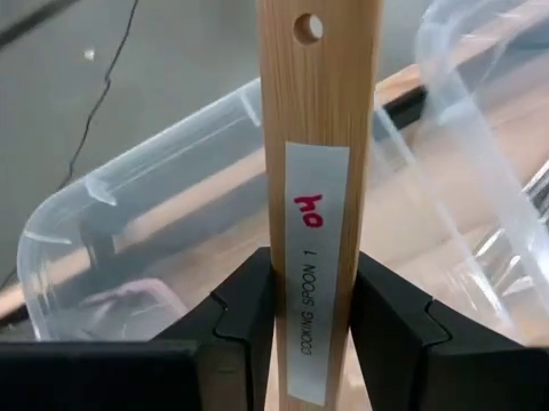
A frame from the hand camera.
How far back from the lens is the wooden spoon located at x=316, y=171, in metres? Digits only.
0.07

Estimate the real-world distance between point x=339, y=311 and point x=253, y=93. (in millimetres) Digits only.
270

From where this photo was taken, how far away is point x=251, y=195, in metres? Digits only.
0.31

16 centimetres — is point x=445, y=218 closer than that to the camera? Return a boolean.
false

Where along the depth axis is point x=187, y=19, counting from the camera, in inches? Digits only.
54

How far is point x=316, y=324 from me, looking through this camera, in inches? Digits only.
4

